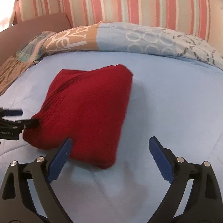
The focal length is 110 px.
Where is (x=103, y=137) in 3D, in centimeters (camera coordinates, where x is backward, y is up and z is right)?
(-15.5, -3.9, -1.2)

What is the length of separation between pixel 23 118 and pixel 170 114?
1.422 feet

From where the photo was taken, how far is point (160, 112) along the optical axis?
246mm

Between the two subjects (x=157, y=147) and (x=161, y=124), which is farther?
(x=161, y=124)

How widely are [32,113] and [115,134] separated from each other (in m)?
0.280

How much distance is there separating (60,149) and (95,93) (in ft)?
0.411

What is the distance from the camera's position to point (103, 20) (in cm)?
111.4

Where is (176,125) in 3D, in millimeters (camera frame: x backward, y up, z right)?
(-214, -34, 154)

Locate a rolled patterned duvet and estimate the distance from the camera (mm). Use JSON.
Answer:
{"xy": [126, 39], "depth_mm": 513}

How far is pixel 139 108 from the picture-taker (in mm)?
260

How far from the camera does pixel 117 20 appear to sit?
1080mm

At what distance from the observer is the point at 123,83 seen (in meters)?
0.225

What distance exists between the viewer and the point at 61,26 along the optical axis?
1.077 metres

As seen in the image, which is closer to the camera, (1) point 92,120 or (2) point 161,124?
(1) point 92,120

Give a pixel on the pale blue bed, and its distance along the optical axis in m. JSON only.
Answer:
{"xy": [169, 96], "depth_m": 0.285}

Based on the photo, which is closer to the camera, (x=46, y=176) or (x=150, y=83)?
(x=46, y=176)

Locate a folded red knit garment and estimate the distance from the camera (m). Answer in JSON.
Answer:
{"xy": [90, 109], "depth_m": 0.173}

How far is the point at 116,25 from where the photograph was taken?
542 millimetres

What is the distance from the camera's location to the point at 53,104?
201 millimetres

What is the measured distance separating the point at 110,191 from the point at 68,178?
0.079 metres
